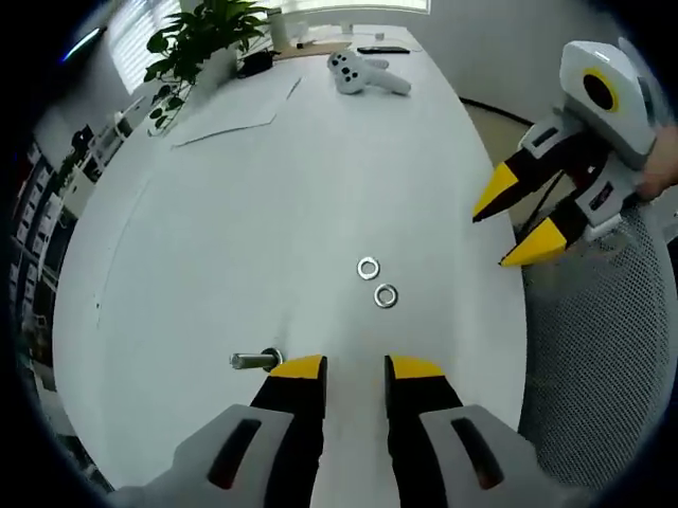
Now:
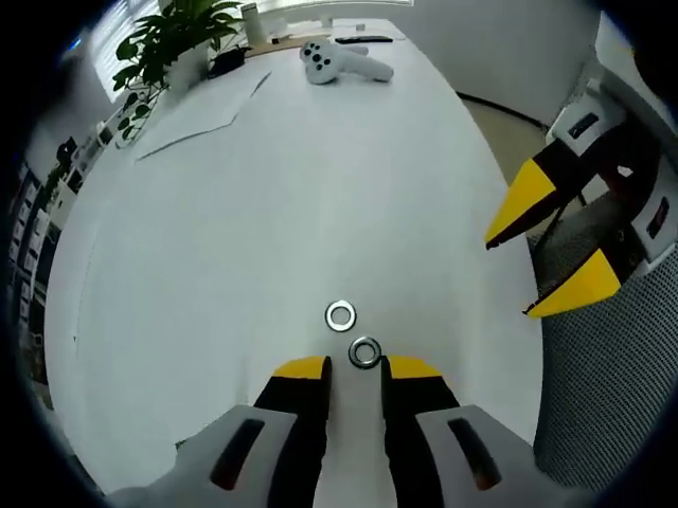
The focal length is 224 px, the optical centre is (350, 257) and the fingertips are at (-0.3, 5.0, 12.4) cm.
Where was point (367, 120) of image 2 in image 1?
[388, 129]
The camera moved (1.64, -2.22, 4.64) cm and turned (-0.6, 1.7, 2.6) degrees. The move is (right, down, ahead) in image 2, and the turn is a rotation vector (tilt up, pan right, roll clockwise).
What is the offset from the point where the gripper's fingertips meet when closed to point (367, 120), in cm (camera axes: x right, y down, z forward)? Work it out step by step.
In image 1: (388, 129)
Lens distortion: too large to triangulate
Depth by eye ~ 21.7 cm
Right of the camera ~ 1.8 cm
Down from the camera ~ -15.4 cm
From the fingertips = (right, down, depth) - fingertips = (1.8, -15.4, 21.7) - (-0.3, 5.0, 12.4) = (2.1, -20.4, 9.3) cm
Between the fingers? no
